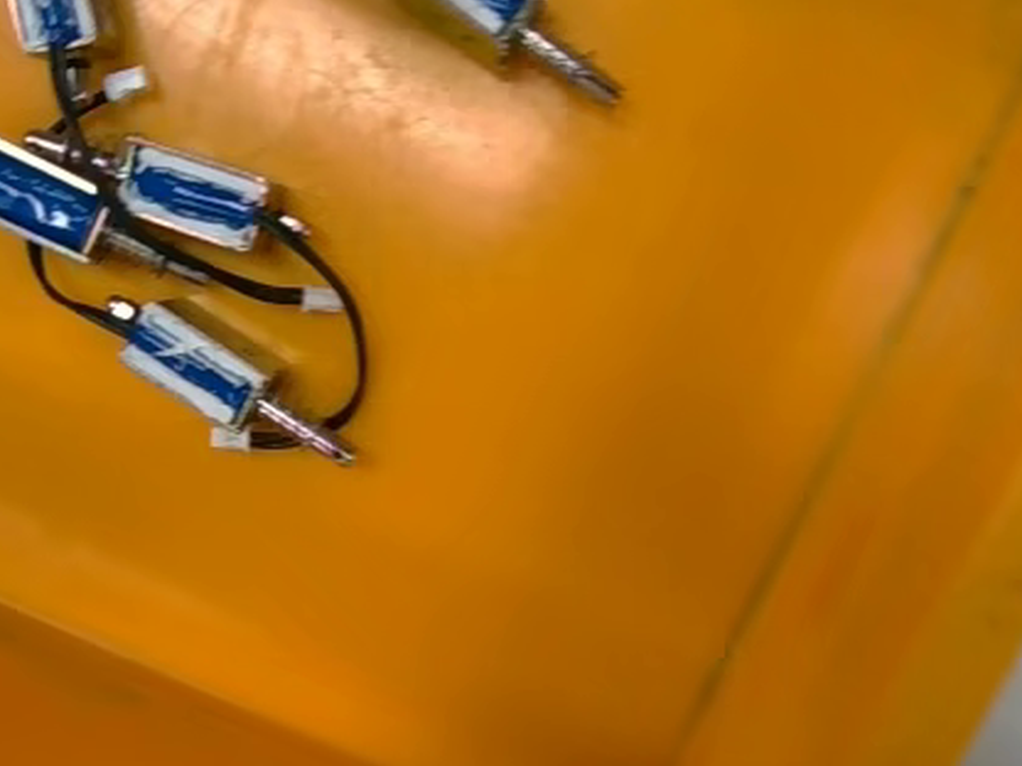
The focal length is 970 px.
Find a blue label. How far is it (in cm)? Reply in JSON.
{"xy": [42, 202], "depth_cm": 19.5}
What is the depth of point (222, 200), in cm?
19.5
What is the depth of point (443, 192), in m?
0.204
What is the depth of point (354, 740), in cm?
23.0
